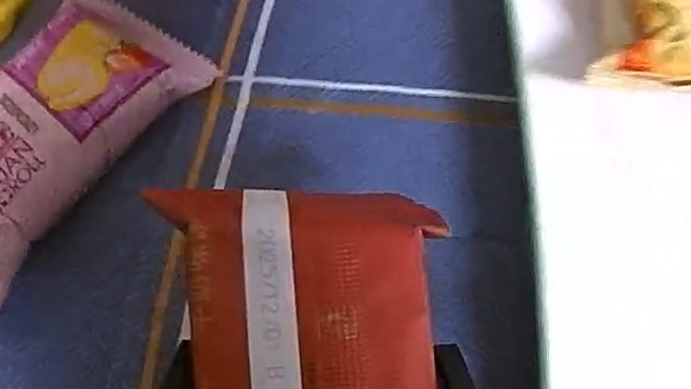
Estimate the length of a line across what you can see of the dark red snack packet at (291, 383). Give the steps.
True size ≈ 3.9 cm
Edges: (192, 384), (435, 383)
Size in the image = sqrt((435 - 192)^2 + (384 - 383)^2) = 243 px
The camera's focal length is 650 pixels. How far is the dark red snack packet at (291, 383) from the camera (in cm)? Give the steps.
Depth = focal length * true size / size in the image = 650 * 3.9 / 243 = 10.4 cm
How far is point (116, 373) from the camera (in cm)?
18.1
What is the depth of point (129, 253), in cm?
19.5
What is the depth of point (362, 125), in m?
0.196
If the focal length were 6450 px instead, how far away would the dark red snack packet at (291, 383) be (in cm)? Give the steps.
Depth = focal length * true size / size in the image = 6450 * 3.9 / 243 = 103.5 cm
